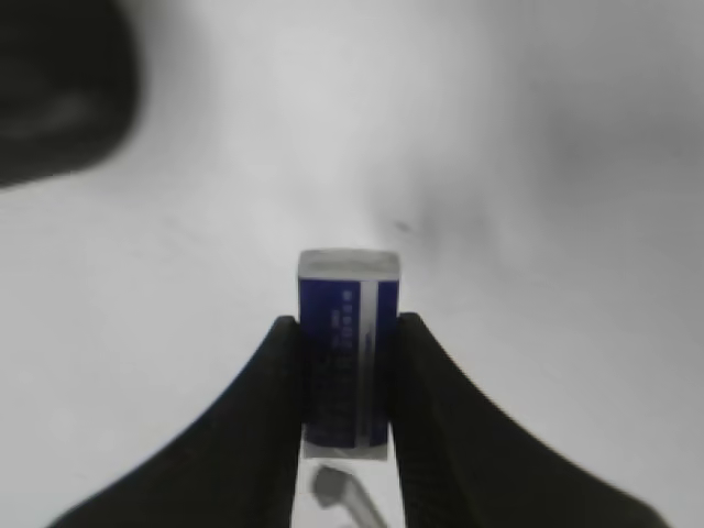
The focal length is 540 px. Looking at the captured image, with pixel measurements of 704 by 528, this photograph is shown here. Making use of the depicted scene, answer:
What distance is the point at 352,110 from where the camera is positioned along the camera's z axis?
0.160 m

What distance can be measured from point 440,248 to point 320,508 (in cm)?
11.5

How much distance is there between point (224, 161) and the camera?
0.169m

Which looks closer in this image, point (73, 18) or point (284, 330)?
point (284, 330)

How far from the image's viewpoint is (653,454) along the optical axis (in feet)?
0.614

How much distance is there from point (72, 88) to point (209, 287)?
7.4cm

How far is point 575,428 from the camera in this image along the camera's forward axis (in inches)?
7.38

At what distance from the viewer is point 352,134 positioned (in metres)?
0.162

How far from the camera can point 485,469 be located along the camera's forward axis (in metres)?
0.066

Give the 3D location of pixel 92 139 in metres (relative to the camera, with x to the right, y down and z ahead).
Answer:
(-0.081, -0.032, 0.167)

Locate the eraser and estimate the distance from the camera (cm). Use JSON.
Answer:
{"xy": [349, 364], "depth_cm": 10.7}

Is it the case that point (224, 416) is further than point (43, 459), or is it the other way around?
point (43, 459)

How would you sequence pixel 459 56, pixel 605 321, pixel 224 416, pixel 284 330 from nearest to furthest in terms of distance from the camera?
pixel 224 416
pixel 284 330
pixel 459 56
pixel 605 321

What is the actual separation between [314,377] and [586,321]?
107 millimetres

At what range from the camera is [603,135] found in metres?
0.156

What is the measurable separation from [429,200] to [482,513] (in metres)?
0.119

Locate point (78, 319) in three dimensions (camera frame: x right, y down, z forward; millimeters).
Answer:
(-98, 27, 193)

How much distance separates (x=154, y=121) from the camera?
166mm
